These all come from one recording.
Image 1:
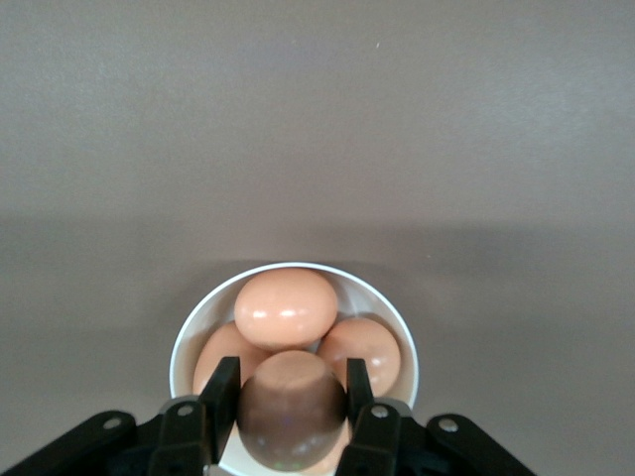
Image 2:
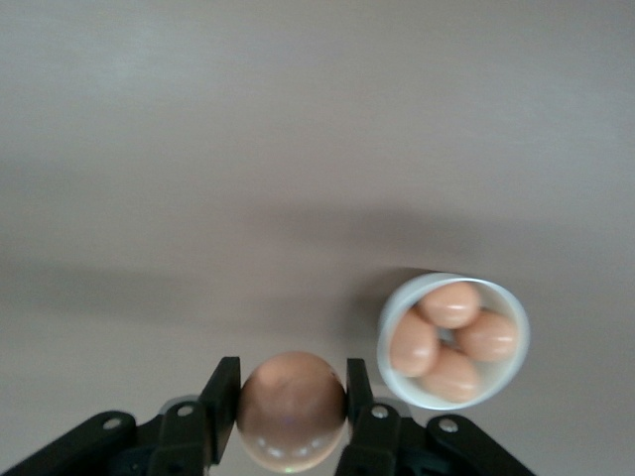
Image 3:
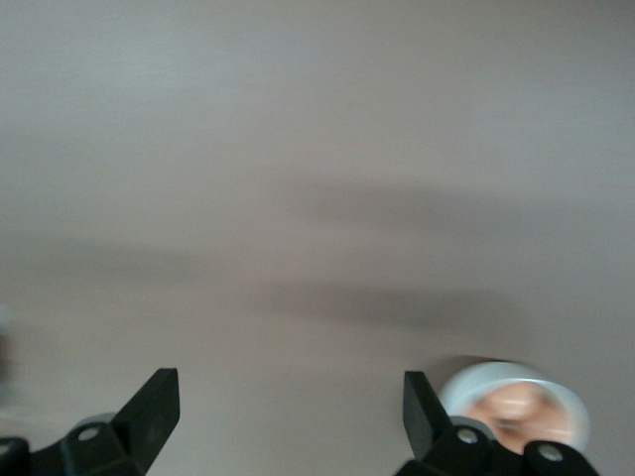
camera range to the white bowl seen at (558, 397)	345 millimetres.
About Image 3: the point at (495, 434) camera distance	350 millimetres.
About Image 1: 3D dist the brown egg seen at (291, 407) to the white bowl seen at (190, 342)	75 millimetres.
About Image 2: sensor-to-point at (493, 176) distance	318 millimetres.
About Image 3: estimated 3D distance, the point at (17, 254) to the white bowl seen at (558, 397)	498 millimetres.
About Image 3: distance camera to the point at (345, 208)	329 millimetres.
